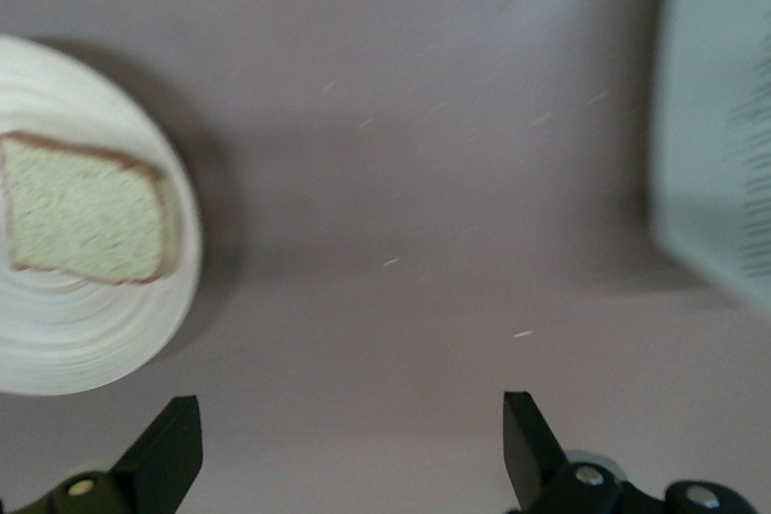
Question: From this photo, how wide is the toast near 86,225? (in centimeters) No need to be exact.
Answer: 14 cm.

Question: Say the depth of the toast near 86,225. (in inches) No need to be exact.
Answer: 16 in.

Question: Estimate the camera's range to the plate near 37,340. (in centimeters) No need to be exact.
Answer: 47 cm.

